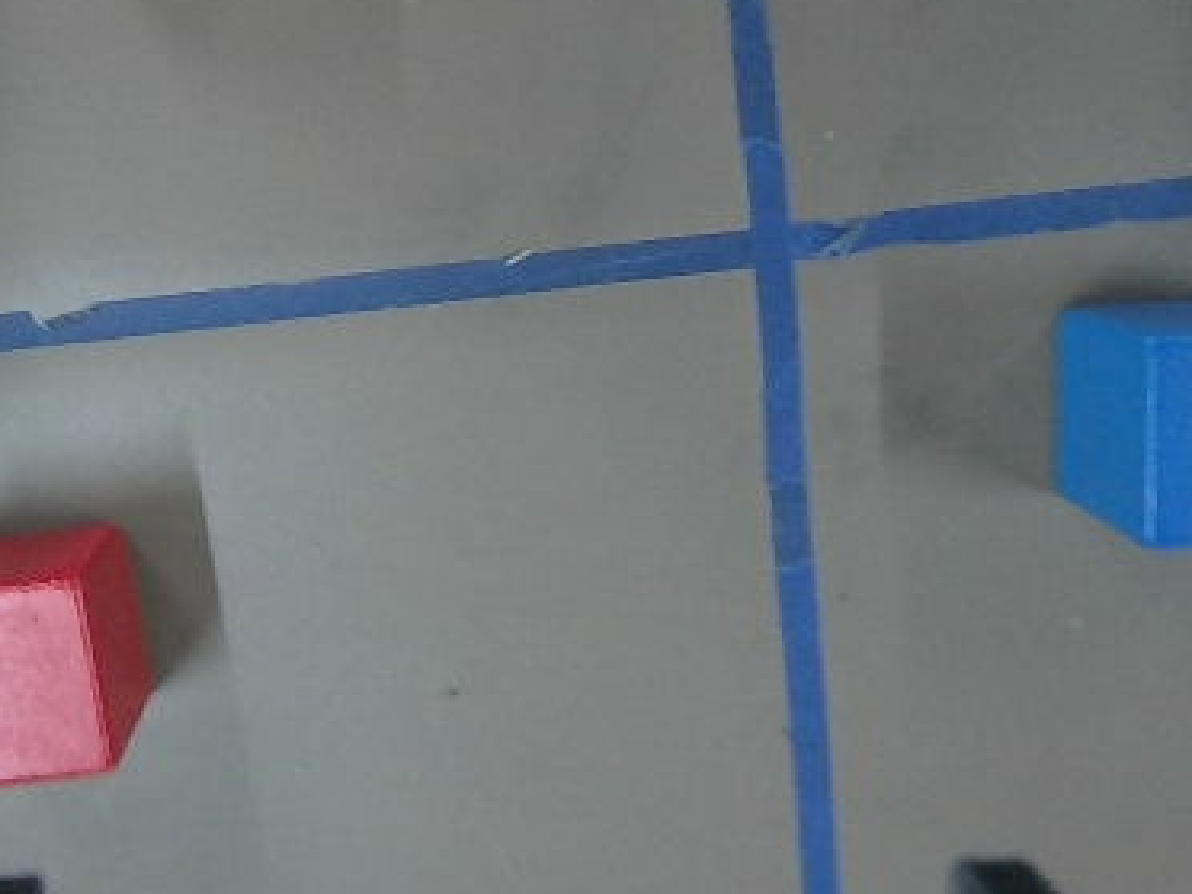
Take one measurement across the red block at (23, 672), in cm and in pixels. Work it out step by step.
True span ≈ 6.1 cm
Edge pixels: (4, 538), (38, 776)
Span in pixels = sqrt((38 - 4)^2 + (776 - 538)^2) = 240 px
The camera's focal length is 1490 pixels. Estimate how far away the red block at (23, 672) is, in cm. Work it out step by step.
Depth = focal length * true span / span in pixels = 1490 * 6.1 / 240 = 37.9 cm
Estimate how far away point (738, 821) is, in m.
0.399
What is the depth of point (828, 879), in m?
0.401
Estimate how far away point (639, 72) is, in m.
0.369
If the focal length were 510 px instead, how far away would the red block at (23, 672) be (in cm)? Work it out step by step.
Depth = focal length * true span / span in pixels = 510 * 6.1 / 240 = 13.0 cm
